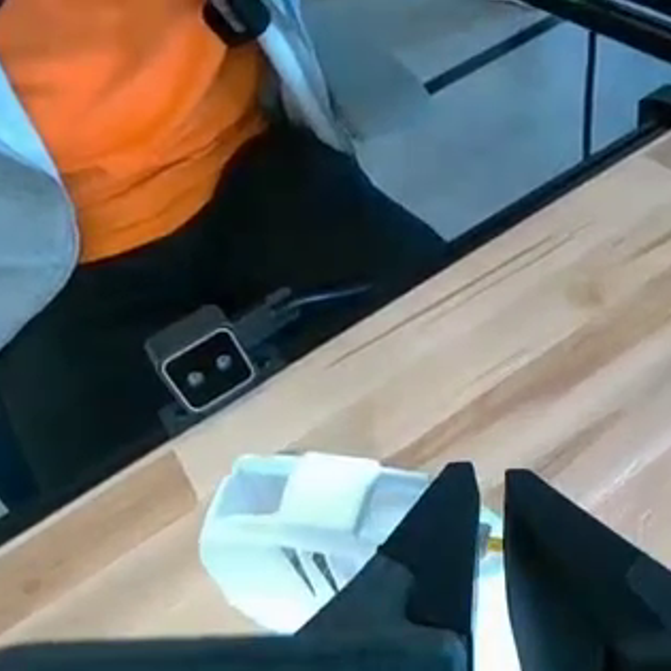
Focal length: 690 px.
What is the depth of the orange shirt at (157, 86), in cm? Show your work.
Real span ≈ 17.0 cm
Endpoints: (41, 136), (254, 46)
Span in the image = √((254 - 41)² + (136 - 46)²) = 231 px
Distance = focal length · real span / span in the image = 690 · 17.0 / 231 = 50.8 cm
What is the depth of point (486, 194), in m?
1.681
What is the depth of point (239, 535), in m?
0.139
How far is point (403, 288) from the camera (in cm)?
44.1
